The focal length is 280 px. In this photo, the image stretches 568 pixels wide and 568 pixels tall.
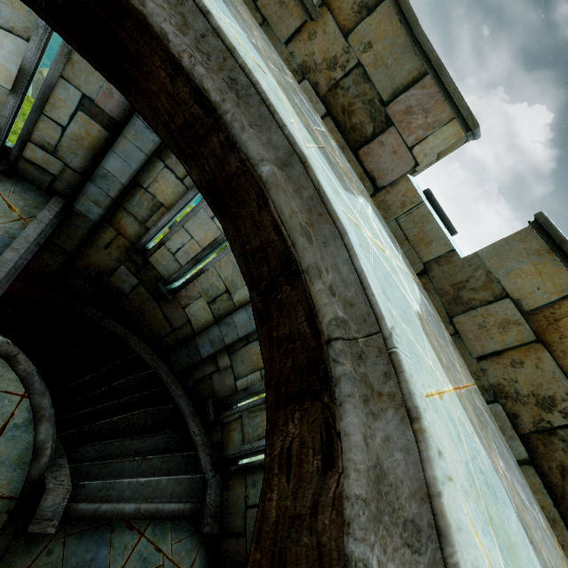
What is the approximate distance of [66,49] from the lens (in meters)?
3.62

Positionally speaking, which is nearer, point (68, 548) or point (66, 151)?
point (68, 548)

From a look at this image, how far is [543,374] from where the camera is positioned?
9.12 feet

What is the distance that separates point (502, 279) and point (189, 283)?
200 inches

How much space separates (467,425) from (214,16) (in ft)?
8.86

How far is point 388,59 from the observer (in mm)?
3516

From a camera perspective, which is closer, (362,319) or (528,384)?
(362,319)

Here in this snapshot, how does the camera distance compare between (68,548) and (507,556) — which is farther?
(68,548)

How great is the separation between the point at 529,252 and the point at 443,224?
112 cm

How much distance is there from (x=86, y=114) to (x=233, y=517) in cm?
651

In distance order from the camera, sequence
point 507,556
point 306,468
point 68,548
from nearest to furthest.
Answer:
point 306,468 < point 507,556 < point 68,548

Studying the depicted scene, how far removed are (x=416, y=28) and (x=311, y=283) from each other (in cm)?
379

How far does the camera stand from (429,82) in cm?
345

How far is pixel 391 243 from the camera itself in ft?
10.9

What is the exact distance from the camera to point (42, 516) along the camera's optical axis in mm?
3092

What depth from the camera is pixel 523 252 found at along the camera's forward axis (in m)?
3.16

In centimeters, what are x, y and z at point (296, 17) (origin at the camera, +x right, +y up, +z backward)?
(16, 326, -348)

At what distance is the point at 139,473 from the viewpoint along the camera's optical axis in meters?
4.33

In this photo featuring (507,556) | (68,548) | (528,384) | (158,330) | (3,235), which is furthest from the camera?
(158,330)

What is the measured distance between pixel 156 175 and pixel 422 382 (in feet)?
16.6

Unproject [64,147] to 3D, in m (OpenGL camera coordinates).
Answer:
(-3.53, 2.19, -4.57)

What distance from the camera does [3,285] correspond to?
4070 millimetres

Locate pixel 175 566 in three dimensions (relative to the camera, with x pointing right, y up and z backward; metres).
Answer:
(-1.52, -3.95, -3.97)
